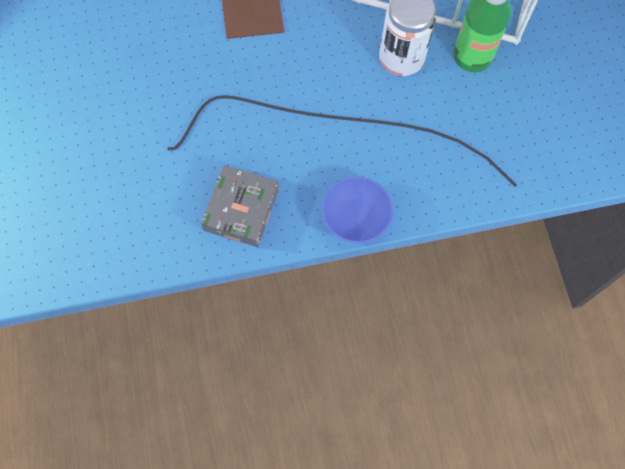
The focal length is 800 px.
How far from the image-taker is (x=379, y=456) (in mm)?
1599

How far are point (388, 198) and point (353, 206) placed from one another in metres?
0.048

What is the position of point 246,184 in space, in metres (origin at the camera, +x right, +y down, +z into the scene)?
(-0.084, -0.063, 1.014)

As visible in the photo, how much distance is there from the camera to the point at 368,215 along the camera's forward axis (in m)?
1.028

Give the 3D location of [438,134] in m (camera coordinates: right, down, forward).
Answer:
(0.169, -0.134, 1.069)

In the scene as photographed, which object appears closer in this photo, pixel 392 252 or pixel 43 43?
pixel 43 43

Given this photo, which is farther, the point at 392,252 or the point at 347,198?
the point at 392,252

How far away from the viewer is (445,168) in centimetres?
105.6

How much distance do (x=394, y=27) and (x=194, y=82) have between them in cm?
28.2

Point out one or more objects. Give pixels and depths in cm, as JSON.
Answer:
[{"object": "bowl", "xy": [357, 209], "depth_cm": 103.1}, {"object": "jar", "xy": [406, 35], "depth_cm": 100.9}, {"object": "box", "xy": [240, 206], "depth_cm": 100.4}]

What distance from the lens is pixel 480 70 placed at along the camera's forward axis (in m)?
1.102

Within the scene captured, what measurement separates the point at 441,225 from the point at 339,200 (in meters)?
0.135

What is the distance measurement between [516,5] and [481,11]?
0.577ft

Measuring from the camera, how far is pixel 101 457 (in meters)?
1.591

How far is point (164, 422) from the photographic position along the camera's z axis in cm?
161.6

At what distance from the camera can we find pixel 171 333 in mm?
1676

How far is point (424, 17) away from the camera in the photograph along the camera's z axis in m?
0.997

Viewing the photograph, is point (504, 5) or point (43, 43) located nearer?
point (504, 5)
